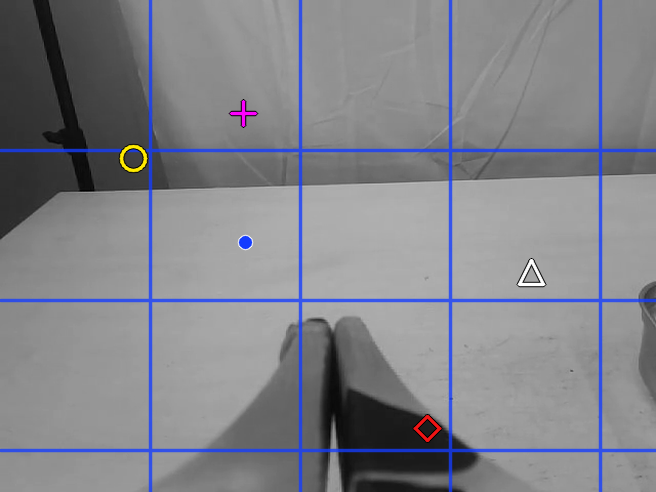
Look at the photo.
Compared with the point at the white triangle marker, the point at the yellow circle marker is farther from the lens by 28.7 cm.
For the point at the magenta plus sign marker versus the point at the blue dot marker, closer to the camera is the point at the blue dot marker.
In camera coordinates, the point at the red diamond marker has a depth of 7.3 cm.
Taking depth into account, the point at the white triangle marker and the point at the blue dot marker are 30.2 cm apart.
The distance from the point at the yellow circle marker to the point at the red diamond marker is 77.8 cm.
